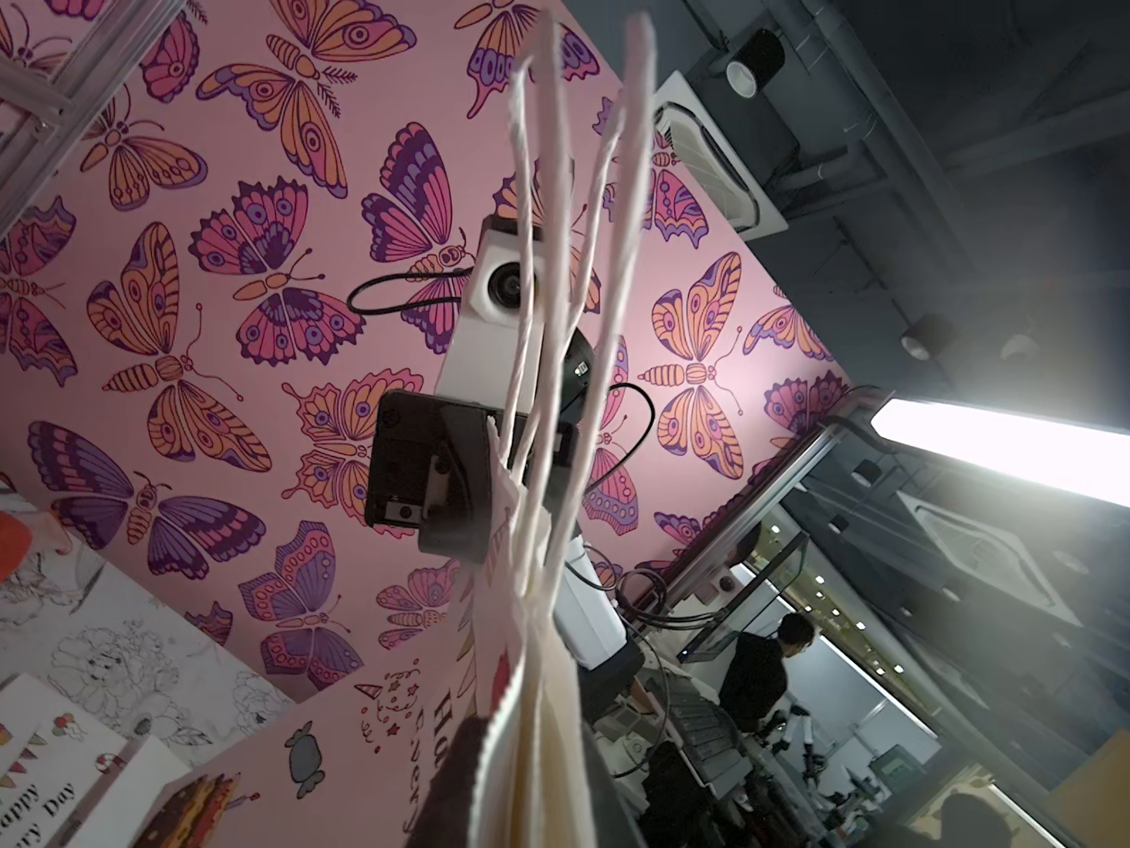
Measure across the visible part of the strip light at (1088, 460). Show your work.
Real span: about 6.3 cm
Opposite edges: (1079, 494), (1097, 429)
Span in pixels = sqrt((1097 - 1079)^2 + (494 - 429)^2) = 67 px
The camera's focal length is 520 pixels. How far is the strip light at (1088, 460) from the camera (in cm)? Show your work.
Depth = focal length * real span / span in pixels = 520 * 6.3 / 67 = 48.9 cm
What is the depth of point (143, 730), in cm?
57.8
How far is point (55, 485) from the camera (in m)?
0.708
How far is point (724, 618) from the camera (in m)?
0.659
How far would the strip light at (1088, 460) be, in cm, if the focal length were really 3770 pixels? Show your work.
Depth = focal length * real span / span in pixels = 3770 * 6.3 / 67 = 354.5 cm
